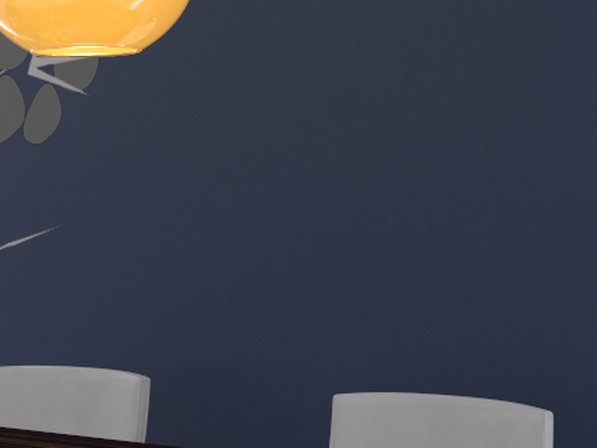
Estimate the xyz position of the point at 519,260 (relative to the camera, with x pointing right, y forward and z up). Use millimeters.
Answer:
(550, 3173, -87)

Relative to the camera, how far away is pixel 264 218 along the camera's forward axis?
3495 mm

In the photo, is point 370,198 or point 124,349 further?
point 124,349

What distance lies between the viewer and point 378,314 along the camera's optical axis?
132 inches

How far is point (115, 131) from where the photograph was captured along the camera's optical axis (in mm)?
3712

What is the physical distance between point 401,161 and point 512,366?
0.59 m

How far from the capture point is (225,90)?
3.53m

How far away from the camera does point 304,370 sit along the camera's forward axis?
11.4 ft

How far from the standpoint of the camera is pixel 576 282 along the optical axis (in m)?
3.11

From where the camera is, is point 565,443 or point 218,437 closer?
point 565,443

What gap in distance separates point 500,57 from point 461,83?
0.39 feet

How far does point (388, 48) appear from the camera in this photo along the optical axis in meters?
3.29

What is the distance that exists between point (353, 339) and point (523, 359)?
18.2 inches

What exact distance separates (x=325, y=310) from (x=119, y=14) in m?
1.77

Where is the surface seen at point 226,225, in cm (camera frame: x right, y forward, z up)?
(-21, 355, 0)

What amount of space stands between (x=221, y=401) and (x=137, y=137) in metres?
0.81

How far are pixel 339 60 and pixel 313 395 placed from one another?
920 mm

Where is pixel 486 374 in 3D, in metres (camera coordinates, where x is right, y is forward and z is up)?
(0.47, 3.23, -0.38)

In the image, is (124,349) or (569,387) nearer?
(569,387)

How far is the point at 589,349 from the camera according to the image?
3107 mm

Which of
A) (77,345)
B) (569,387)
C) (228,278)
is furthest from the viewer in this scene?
(77,345)

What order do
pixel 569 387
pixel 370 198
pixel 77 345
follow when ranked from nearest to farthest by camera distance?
1. pixel 569 387
2. pixel 370 198
3. pixel 77 345

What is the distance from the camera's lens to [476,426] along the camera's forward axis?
9.31 ft
